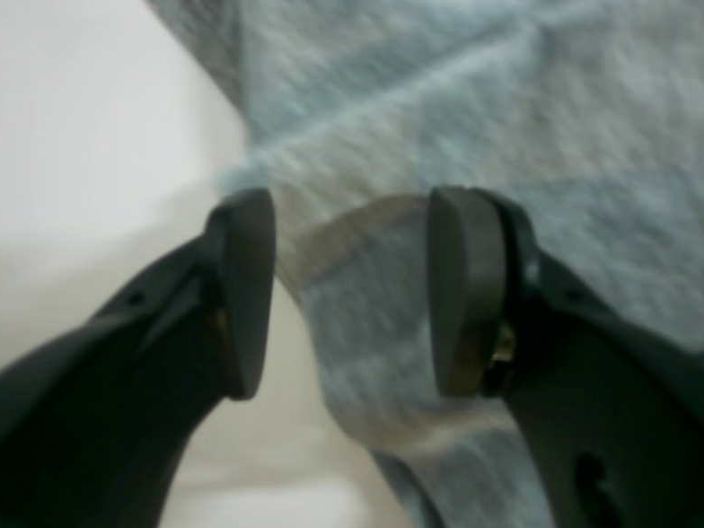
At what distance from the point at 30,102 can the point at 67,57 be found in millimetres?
26

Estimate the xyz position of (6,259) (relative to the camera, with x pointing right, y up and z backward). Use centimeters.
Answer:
(-14.4, 0.2, -20.6)

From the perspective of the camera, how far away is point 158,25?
0.153m

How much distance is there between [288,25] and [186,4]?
0.040m

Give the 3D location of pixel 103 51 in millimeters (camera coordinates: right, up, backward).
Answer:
(-83, 71, -162)

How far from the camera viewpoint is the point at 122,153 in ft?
0.567

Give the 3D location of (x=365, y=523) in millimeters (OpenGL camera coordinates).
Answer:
(5, -97, -185)

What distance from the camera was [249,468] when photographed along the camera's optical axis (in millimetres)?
198

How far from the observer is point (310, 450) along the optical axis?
0.184 metres

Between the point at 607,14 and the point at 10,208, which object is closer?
the point at 607,14

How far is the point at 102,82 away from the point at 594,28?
0.501ft

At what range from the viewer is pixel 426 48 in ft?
0.405

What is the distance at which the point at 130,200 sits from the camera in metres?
0.178

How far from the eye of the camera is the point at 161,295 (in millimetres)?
84

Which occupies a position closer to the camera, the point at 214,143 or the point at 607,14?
the point at 607,14

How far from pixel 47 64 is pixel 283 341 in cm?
12.8

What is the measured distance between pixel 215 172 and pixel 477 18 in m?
0.093

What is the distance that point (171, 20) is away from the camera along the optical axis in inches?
5.95

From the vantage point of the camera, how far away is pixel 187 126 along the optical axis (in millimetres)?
161

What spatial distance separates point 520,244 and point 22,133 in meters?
0.188
